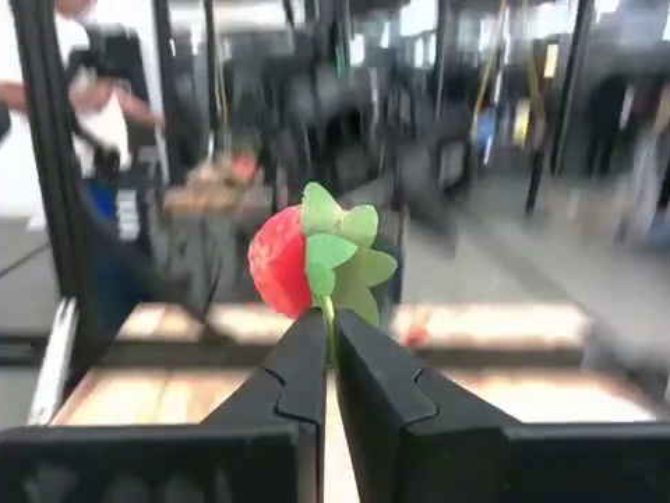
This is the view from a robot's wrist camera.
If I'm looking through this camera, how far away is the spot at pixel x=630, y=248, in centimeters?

Roughly 377.0 centimeters from the viewpoint.

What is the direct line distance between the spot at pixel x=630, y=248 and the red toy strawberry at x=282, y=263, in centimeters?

The distance is about 432.8 centimeters.

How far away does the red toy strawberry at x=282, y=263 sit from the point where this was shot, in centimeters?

12.6 centimeters.

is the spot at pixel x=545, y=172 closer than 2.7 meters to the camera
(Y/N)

N

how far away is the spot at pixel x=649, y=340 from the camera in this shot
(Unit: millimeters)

Looks like 2610 millimeters.

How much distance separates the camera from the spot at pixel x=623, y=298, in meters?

It's 3.025 meters away.

